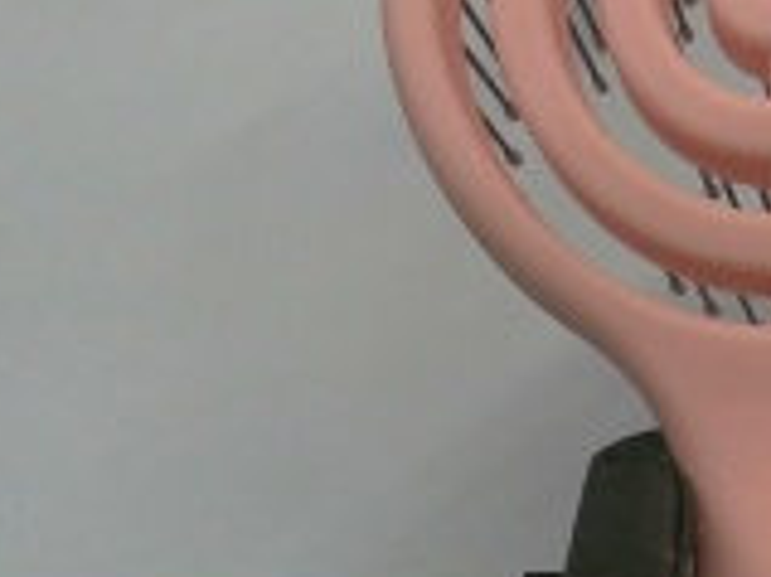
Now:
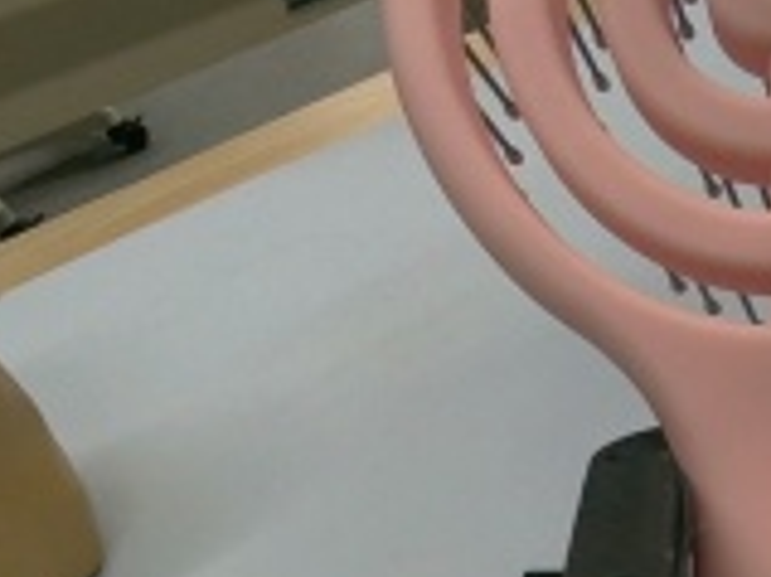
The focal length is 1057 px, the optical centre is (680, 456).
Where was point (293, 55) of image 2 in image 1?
out of view
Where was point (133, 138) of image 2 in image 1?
out of view
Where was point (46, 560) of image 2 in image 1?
out of view
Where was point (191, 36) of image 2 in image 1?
out of view
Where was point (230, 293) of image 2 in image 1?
out of view
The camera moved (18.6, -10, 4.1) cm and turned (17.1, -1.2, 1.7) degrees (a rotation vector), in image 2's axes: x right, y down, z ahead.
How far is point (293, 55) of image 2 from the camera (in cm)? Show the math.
Same point in image 1: out of view, so can't triangulate
Depth ≈ 215.2 cm
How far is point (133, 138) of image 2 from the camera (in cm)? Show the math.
Same point in image 1: out of view, so can't triangulate
Depth ≈ 193.9 cm
